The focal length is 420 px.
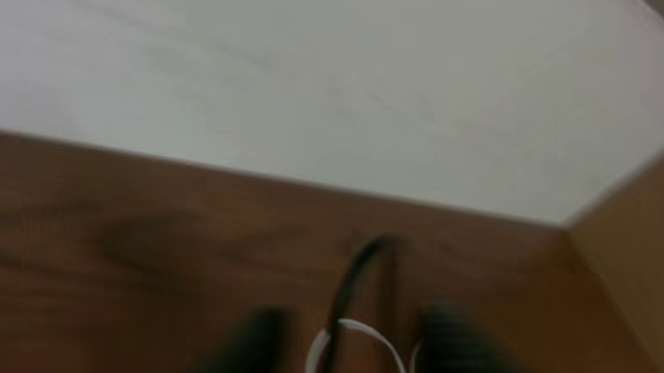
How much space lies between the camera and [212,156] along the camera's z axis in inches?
17.38

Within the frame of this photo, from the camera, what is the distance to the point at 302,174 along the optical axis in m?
0.500

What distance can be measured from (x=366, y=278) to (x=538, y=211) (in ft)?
1.422

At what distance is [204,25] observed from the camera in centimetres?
33.4

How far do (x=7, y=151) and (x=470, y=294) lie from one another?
20.45 inches

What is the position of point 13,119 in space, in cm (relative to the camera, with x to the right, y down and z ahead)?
(-26.2, -5.6, 35.7)

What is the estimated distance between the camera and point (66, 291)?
1.027 feet

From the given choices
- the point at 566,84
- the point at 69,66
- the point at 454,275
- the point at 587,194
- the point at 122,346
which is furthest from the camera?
the point at 587,194

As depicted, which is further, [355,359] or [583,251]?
[583,251]

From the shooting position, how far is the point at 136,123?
0.388 meters

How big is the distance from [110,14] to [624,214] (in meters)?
0.811

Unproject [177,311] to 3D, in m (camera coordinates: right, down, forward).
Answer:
(-0.123, 0.100, 0.344)

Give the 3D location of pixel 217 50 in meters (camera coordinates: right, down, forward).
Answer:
(-0.095, -0.113, 0.352)

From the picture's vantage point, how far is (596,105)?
540 millimetres

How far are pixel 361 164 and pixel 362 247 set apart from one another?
0.327 ft

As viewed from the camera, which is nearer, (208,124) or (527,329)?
(208,124)

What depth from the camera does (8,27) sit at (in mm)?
301

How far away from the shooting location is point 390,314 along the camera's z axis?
0.455 meters

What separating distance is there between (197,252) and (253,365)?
0.332 metres

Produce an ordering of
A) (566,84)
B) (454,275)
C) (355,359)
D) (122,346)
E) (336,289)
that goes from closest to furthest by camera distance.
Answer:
(122,346) < (355,359) < (336,289) < (566,84) < (454,275)

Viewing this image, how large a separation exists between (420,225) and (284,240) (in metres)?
0.225

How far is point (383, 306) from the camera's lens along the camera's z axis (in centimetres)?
45.8

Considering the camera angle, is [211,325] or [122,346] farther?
[211,325]
